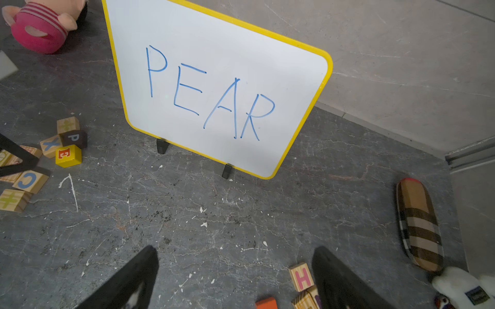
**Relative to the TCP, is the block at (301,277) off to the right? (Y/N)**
Y

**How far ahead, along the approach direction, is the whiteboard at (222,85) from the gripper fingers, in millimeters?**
about 199 mm

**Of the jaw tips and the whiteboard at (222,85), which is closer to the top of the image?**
the whiteboard at (222,85)

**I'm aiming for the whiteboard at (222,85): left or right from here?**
left

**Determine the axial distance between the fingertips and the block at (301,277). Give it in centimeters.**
about 10.6 cm

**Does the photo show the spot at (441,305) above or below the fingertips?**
below

